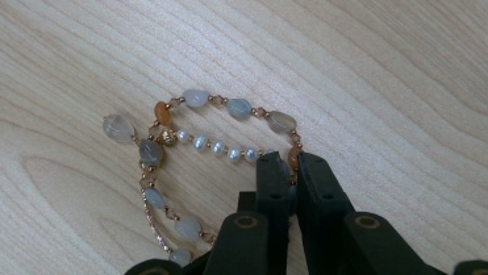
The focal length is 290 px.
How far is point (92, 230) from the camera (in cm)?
11.4
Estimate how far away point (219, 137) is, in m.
0.115
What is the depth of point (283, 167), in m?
0.096
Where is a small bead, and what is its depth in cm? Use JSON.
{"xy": [117, 128], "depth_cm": 11.4}
